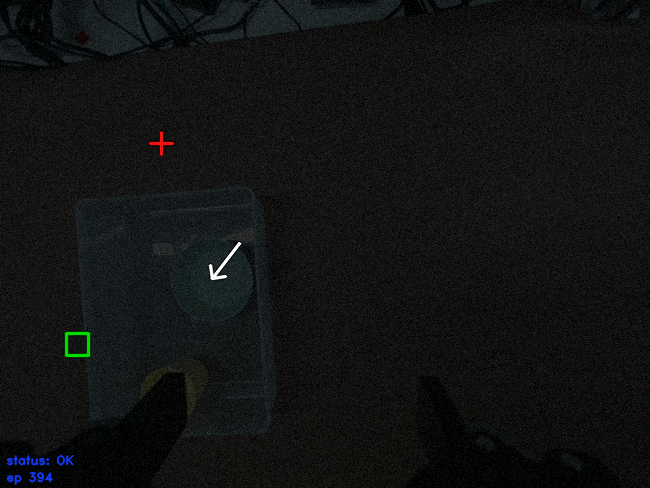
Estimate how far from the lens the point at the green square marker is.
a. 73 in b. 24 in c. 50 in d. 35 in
b
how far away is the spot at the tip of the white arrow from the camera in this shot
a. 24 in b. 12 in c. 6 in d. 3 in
a
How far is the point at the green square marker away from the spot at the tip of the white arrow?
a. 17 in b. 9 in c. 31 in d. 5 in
b
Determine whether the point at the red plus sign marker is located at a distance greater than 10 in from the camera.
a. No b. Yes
b
